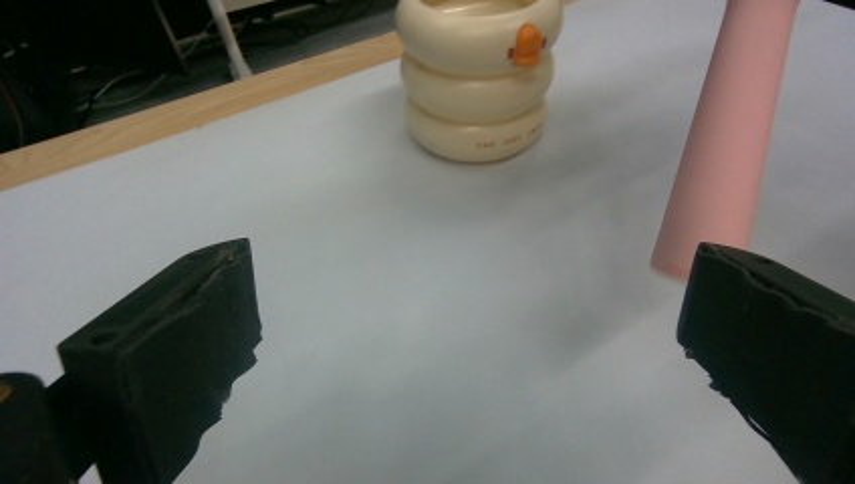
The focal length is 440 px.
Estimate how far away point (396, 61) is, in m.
0.406
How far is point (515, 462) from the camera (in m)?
0.181
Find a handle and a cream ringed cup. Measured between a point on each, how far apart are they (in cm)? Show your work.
Handle: at (728, 132), depth ≈ 16.8 cm
Cream ringed cup: at (474, 75), depth ≈ 25.6 cm
Difference in the image plane ≈ 10.4 cm
Depth difference = 25.6 - 16.8 = 8.8 cm
Total distance = √(difference in the image plane² + depth difference²) = √(10.4² + 8.8²) = 13.6 cm
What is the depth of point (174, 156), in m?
0.329
